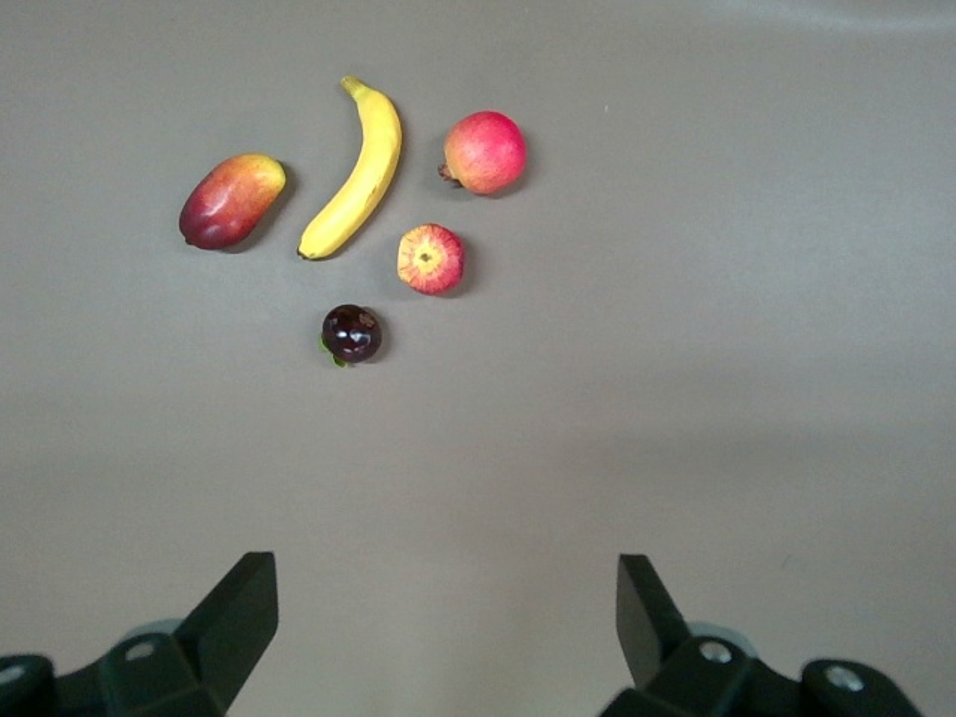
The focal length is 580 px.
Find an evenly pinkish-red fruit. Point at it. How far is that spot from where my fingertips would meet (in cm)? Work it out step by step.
Where the fingertips would meet: pixel (446, 583), depth ~ 16.4 cm
Evenly pinkish-red fruit: pixel (486, 153), depth ~ 53.8 cm
Forward = object depth - fingertip depth = 53.8 - 16.4 = 37.4 cm
Right of the fingertips ~ 1.4 cm
Down from the fingertips ~ -25.9 cm
Distance = sqrt(forward**2 + right**2 + down**2) = sqrt(37.4**2 + 1.4**2 + (-25.9)**2) = 45.5 cm
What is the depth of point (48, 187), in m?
0.627
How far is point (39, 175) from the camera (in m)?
0.626
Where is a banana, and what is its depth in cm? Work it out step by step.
Location: (363, 190)
Edges: (336, 249), (377, 90)
Span in pixels = sqrt((377 - 336)**2 + (249 - 90)**2) = 164 px
True span ~ 16.5 cm
Distance from the camera = focal length * true span / span in pixels = 580 * 16.5 / 164 = 58.4 cm
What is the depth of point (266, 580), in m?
0.145
